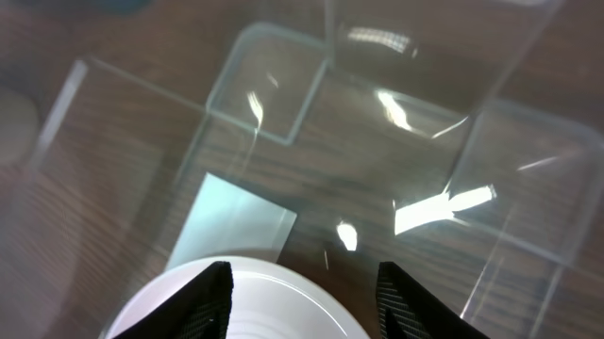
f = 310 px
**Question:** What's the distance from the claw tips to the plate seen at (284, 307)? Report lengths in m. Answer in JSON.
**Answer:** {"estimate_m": 0.098}

